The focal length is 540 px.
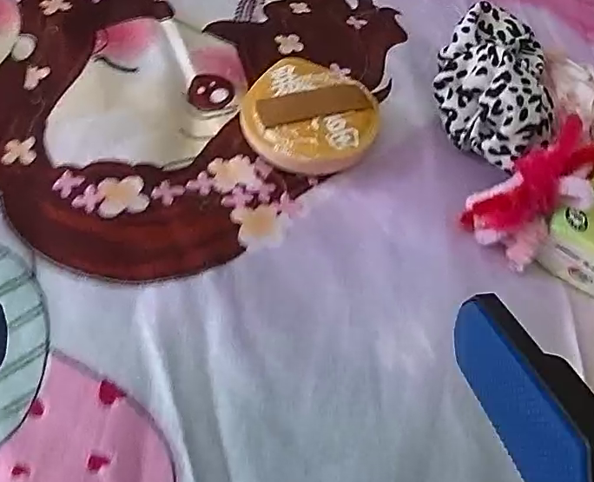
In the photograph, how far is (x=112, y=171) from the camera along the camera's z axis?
0.581 feet

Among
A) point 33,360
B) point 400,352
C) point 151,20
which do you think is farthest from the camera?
point 151,20

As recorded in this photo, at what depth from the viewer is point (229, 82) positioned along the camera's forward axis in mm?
209

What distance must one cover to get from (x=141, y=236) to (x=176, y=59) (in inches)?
3.32

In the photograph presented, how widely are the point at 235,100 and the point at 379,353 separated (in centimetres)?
11.2

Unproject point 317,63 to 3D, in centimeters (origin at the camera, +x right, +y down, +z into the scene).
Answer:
(1.0, -7.7, 22.5)

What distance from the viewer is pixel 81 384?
0.464ft

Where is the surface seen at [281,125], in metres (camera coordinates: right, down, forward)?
(-0.005, -0.040, 0.184)

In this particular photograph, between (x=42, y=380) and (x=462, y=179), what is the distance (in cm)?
16.9

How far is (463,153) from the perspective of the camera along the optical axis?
21.6cm

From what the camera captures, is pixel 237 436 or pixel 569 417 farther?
pixel 237 436

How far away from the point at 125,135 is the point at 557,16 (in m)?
0.292

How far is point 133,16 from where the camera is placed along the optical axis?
21.3cm

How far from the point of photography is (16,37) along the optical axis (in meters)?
0.191

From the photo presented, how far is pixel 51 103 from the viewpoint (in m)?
0.184

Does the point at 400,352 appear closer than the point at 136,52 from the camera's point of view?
Yes

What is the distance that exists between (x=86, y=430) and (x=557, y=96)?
0.786 ft

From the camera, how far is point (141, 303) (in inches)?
6.19

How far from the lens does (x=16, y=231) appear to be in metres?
0.158

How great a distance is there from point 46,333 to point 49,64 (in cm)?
11.2

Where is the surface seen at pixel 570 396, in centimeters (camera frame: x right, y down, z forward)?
(4.6, 2.8, 7.9)

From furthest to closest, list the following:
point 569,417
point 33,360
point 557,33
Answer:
1. point 557,33
2. point 33,360
3. point 569,417
